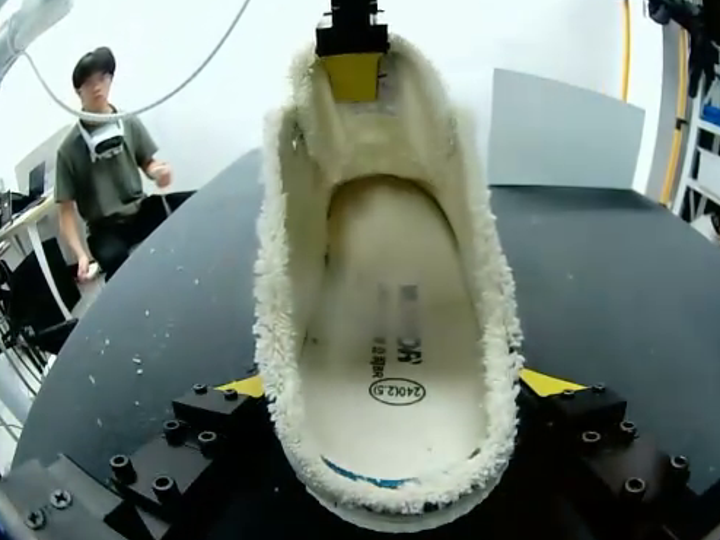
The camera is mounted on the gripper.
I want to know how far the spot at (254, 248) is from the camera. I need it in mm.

approximately 231 millimeters

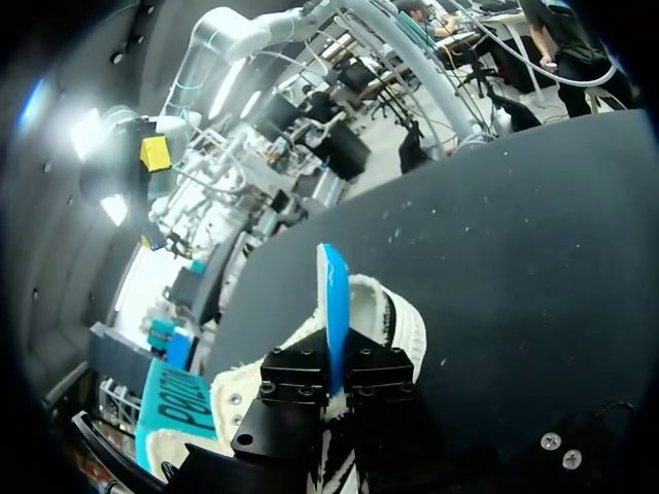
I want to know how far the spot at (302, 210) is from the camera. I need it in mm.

approximately 2375 millimeters

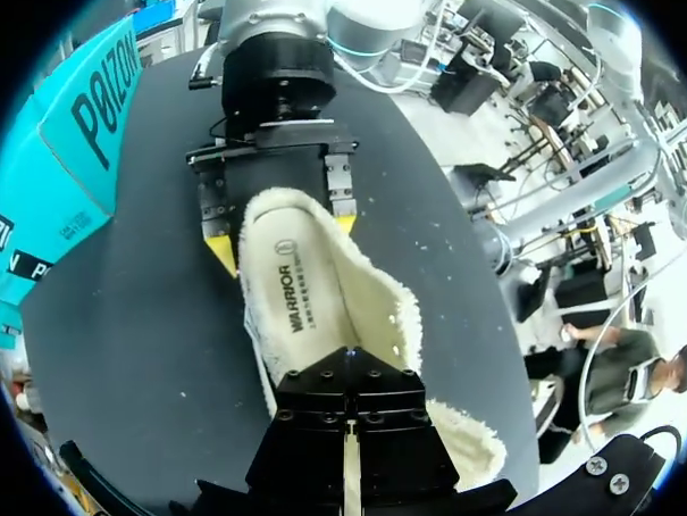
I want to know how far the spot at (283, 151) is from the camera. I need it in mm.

approximately 243 millimeters

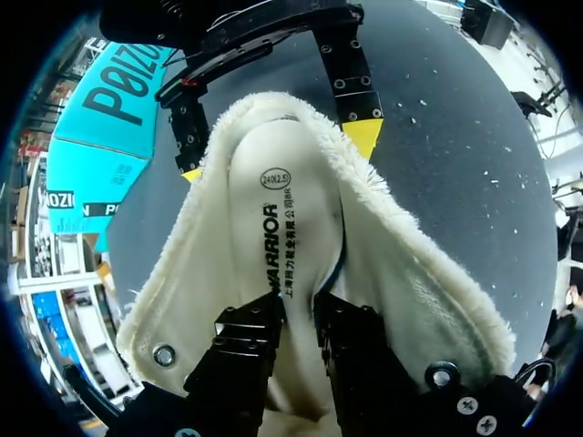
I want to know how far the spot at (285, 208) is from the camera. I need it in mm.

approximately 100 millimeters

